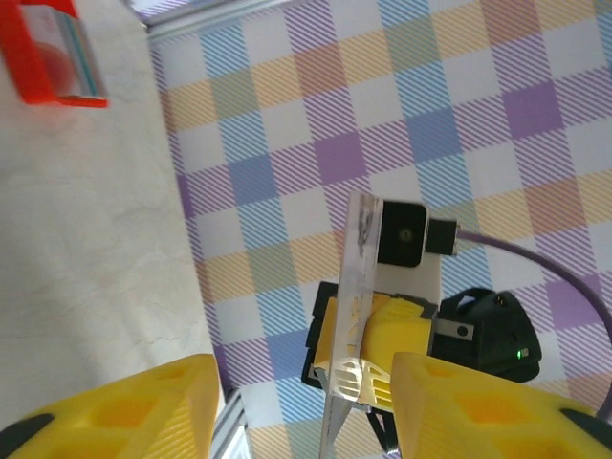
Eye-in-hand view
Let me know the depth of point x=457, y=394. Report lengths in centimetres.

6.9 centimetres

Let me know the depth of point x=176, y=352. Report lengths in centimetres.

54.9 centimetres

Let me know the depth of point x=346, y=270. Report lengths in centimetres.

11.8 centimetres

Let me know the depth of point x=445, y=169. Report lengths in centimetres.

69.6 centimetres

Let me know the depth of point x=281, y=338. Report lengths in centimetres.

74.4 centimetres

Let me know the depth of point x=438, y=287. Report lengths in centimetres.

22.8 centimetres

